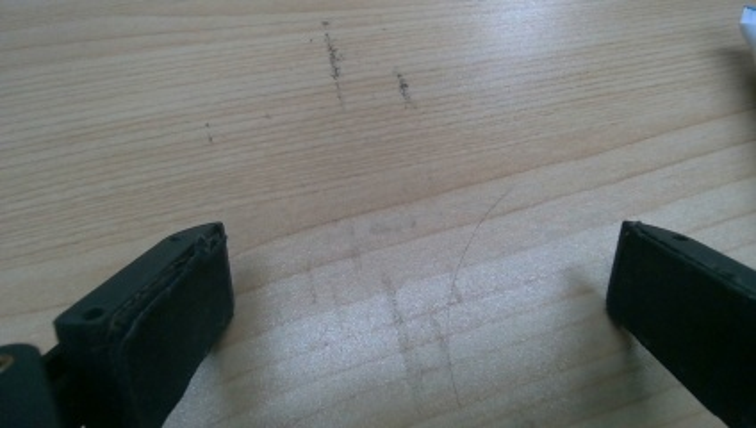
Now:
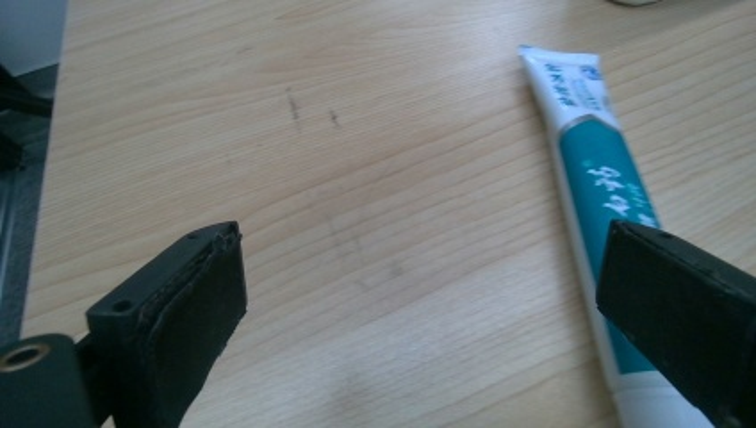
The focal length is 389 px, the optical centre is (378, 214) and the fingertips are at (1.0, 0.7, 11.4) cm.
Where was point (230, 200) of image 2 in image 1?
[206, 216]
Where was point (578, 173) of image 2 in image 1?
out of view
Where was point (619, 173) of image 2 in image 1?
out of view
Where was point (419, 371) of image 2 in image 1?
out of view
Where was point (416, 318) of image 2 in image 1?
out of view
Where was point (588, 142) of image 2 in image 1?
out of view
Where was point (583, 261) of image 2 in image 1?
out of view
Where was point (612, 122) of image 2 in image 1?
out of view
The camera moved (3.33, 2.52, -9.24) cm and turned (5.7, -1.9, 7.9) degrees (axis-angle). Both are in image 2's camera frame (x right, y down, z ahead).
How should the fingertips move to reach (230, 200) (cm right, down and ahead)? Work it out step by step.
Same point in image 1: (206, 216)
Lens distortion: small
With the camera's turn undone = (206, 216) rotated by (-5.7, 1.9, -7.9) degrees = (224, 277)
Shift in y = 277 - 200 = 77 px
Pixels from centre = 277 - 214 = 63 px
Depth = (focal length * move down - pixels from centre * move ahead) / shift = (389 * 2.52 - 63 * (-9.24)) / 77 = (980.28 - (-582.12)) / 77 = 1562.4 / 77 = 20.3 cm
Right of the camera = (x - centre x) * depth / focal length = (230 - 378) * 20.3 / 389 = -7.7 cm
Down from the camera = (y - centre y) * depth / focal length = (200 - 214) * 20.3 / 389 = -0.7 cm
Offset = (right, down, depth) - fingertips = (-7.7, -0.7, 20.3) - (1.0, 0.7, 11.4) = (-8.7, -1.4, 8.9) cm
Between the fingers? no
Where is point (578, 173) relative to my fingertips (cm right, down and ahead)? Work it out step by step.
Same point in image 1: out of view, so can't triangulate
Estimated depth ≈ 16.0 cm
Right of the camera = (x - centre x) * depth / focal length = (578 - 378) * 16.0 / 389 = 8.2 cm
Down from the camera = (y - centre y) * depth / focal length = (173 - 214) * 16.0 / 389 = -1.7 cm
Offset = (right, down, depth) - fingertips = (8.2, -1.7, 16.0) - (1.0, 0.7, 11.4) = (7.2, -2.4, 4.6) cm
Between the fingers? no
